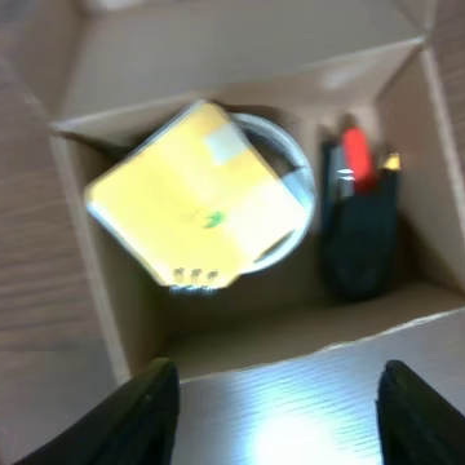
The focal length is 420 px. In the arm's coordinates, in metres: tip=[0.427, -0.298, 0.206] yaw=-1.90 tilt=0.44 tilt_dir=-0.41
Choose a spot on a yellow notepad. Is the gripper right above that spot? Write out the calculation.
Yellow notepad: pixel (196, 206)
Spot straight below the gripper: (260, 275)
Offset right in the image: about -0.032 m
Offset up in the image: about 0.045 m
Image right, in the arm's axes = (cos(yaw), sin(yaw)) = (cos(-1.90), sin(-1.90)) = (-0.323, -0.946)
Image up, in the arm's axes = (-sin(yaw), cos(yaw)) = (0.946, -0.323)
Move = offset right * image right + offset up * image up = -0.032 * (-0.323, -0.946) + 0.045 * (0.946, -0.323) = (0.053, 0.016) m
Target = tip + move = (0.427, -0.298) + (0.053, 0.016) = (0.480, -0.282) m
Length of the move = sqrt(0.053^2 + 0.016^2) = 0.055 m
Lined up (within 0.02 m)? 0.055 >= 0.02, so no
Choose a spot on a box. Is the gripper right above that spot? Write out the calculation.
Box: pixel (311, 63)
Spot straight below the gripper: (260, 275)
Offset right in the image: about 0.024 m
Offset up in the image: about 0.119 m
Image right, in the arm's axes = (cos(yaw), sin(yaw)) = (cos(-1.90), sin(-1.90)) = (-0.323, -0.946)
Image up, in the arm's axes = (-sin(yaw), cos(yaw)) = (0.946, -0.323)
Move = offset right * image right + offset up * image up = 0.024 * (-0.323, -0.946) + 0.119 * (0.946, -0.323) = (0.105, -0.061) m
Target = tip + move = (0.427, -0.298) + (0.105, -0.061) = (0.532, -0.359) m
Length of the move = sqrt(0.105^2 + (-0.061)^2) = 0.121 m
Lined up (within 0.02 m)? 0.121 >= 0.02, so no
